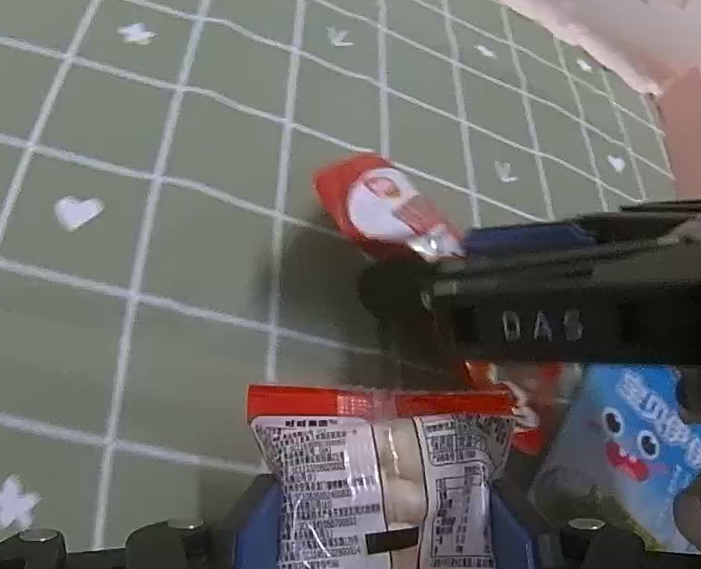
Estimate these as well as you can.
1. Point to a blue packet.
(631, 458)
